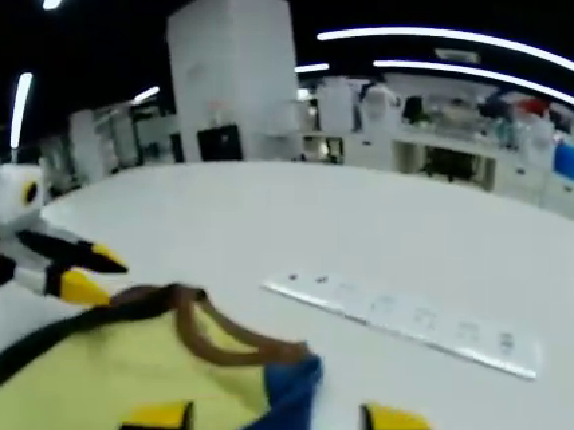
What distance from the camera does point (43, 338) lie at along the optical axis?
7.18 inches

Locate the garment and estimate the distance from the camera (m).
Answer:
(85, 397), 0.144 m

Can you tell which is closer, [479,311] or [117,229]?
[479,311]

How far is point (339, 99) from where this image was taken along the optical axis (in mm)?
2155

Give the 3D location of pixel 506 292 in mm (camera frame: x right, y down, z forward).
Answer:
(262, 74, 249)

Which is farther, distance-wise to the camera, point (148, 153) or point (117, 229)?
point (148, 153)

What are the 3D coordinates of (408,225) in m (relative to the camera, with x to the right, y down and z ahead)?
(0.198, 0.011, 0.432)

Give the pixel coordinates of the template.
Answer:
(407, 323)

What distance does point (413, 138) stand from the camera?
1.994 meters

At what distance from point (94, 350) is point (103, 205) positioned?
2.446ft

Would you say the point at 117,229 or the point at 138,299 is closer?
the point at 138,299

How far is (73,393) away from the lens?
143mm

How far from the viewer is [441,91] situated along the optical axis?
5084 mm

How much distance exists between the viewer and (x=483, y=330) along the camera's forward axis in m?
0.203

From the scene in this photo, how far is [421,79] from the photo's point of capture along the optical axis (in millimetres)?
5204

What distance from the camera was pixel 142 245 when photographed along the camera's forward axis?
0.435 m

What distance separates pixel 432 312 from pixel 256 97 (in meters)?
2.781

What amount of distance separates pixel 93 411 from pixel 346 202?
1.703ft

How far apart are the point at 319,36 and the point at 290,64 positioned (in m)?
2.026
